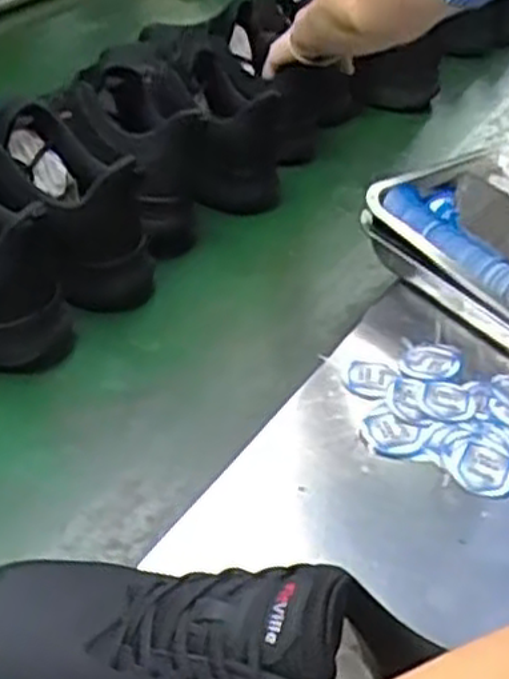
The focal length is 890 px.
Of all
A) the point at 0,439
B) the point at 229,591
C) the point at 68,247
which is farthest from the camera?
the point at 68,247

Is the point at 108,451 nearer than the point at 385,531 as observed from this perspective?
No

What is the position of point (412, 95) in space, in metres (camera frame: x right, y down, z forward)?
(0.199, -0.304, 1.168)

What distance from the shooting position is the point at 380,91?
1141 mm

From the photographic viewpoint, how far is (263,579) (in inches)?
16.13

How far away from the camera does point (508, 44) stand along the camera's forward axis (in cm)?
135.7

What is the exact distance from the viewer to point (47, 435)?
670mm

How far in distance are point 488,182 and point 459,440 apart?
0.329 meters

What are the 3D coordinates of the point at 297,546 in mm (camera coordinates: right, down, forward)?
(29, 139, 583)

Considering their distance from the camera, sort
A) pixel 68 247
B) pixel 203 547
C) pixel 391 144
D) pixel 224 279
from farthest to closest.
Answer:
1. pixel 391 144
2. pixel 224 279
3. pixel 68 247
4. pixel 203 547

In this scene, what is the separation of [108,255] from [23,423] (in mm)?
195

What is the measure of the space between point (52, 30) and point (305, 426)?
838 mm

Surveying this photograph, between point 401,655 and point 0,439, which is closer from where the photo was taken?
point 401,655

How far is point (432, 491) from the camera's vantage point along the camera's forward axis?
2.072ft

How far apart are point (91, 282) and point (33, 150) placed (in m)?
0.125

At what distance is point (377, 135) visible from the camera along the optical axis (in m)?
1.160

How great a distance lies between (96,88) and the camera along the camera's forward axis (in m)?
0.890

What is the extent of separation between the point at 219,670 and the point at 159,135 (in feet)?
1.967

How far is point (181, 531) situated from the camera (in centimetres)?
59.1

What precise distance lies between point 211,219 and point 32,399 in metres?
0.320

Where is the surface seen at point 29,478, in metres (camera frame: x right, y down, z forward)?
(-0.162, 0.101, 0.629)

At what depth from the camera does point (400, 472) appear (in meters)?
0.645

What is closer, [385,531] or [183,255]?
[385,531]
